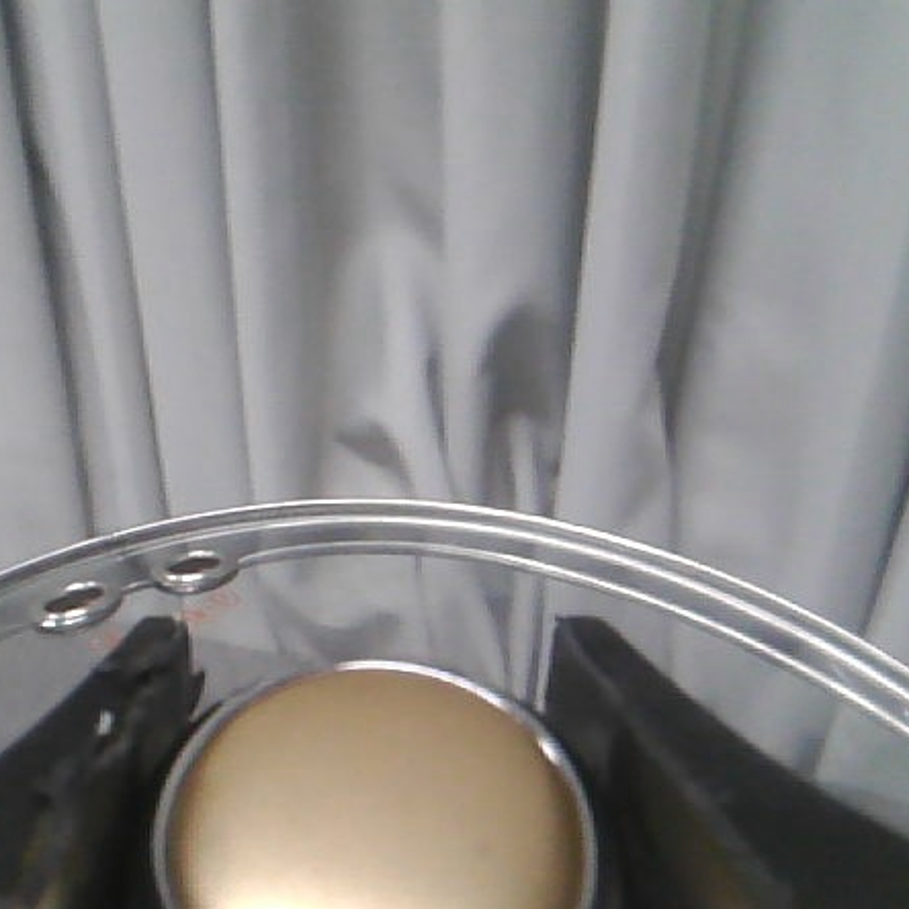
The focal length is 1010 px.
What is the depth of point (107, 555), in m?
0.21
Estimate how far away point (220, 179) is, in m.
0.53
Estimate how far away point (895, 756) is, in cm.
18.9
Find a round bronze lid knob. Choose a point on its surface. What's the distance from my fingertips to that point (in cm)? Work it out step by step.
Where the fingertips would meet: at (364, 737), depth: about 11.6 cm
Round bronze lid knob: at (373, 819), depth: about 8.5 cm
Ahead = object depth - fingertip depth = 8.5 - 11.6 = -3.1 cm
Right of the fingertips: about 0.1 cm
Down from the fingertips: about -0.2 cm
Straight-line distance = sqrt(ahead^2 + right^2 + down^2) = sqrt((-3.1)^2 + 0.1^2 + (-0.2)^2) = 3.1 cm
